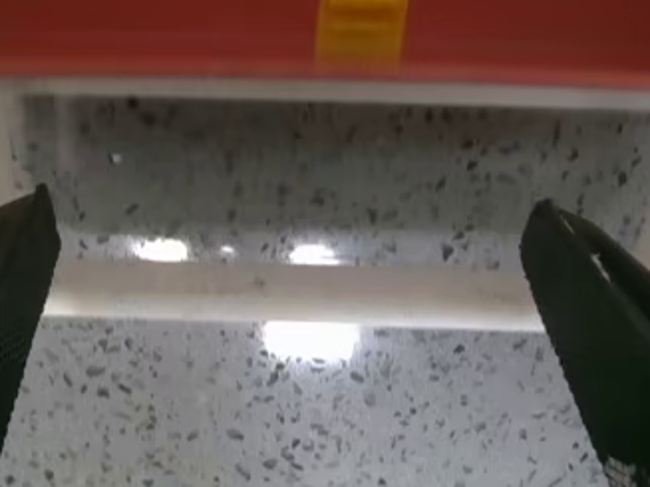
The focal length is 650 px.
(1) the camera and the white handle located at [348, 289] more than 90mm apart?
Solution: yes
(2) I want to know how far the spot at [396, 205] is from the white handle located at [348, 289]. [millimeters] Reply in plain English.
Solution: The distance is about 36mm.
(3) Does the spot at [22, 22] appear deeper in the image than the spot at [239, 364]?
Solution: no
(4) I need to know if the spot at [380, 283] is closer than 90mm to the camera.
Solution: no
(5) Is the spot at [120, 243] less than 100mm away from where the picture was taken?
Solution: no
